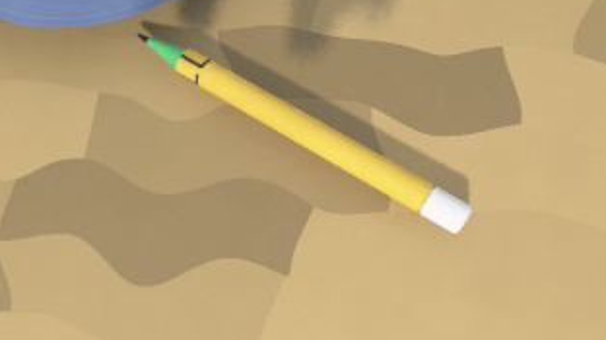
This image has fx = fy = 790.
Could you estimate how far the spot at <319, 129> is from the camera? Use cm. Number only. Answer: 27.2
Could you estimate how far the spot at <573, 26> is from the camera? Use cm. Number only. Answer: 29.6
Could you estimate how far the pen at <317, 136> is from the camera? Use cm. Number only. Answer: 27.2
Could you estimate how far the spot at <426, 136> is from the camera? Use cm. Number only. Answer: 28.1
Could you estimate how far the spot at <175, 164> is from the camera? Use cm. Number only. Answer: 28.0
